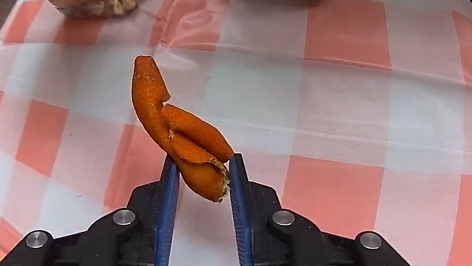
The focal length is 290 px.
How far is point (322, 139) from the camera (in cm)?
14.9
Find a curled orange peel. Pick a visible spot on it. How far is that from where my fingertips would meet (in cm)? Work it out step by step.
Where the fingertips would meet: pixel (208, 172), depth ≈ 12.9 cm
Curled orange peel: pixel (199, 151), depth ≈ 11.4 cm
Forward = object depth - fingertip depth = 11.4 - 12.9 = -1.5 cm
Right of the fingertips ≈ -0.4 cm
Down from the fingertips ≈ -1.3 cm
Distance = √(forward² + right² + down²) = √((-1.5)² + (-0.4)² + (-1.3)²) = 2.0 cm
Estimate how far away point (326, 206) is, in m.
0.136
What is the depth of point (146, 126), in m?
0.115
